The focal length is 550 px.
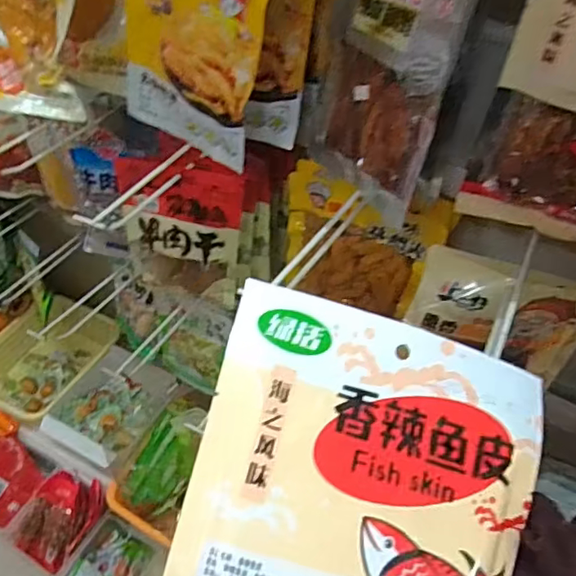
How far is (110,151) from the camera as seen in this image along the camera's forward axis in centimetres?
77.1

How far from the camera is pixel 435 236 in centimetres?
63.5

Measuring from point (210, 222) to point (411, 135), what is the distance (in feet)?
0.92

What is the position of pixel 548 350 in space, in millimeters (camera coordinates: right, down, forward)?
(281, 70, 633)

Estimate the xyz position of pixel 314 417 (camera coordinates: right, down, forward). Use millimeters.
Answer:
(12, 63, 266)

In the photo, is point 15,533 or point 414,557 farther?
point 15,533

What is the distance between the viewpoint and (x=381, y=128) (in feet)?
1.80

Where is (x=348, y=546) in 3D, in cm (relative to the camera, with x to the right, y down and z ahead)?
(2.7, 12.0, 25.1)

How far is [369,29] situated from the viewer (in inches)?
20.68

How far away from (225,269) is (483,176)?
0.35 metres

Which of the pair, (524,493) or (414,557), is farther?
(524,493)

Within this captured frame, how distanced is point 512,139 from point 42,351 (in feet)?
4.35

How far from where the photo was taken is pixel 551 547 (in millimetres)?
271

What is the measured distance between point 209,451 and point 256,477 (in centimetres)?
2.5

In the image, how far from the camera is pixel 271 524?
0.24 meters

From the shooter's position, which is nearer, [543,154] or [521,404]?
[521,404]

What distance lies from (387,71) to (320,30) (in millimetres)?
130

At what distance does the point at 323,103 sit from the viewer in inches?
24.78

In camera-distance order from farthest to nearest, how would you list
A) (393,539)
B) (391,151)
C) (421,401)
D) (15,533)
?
1. (15,533)
2. (391,151)
3. (421,401)
4. (393,539)

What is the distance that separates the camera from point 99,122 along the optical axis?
2.581 ft

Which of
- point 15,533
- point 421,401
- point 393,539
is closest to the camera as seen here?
point 393,539

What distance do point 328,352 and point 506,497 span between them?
0.11 meters

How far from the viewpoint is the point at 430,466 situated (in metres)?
0.28
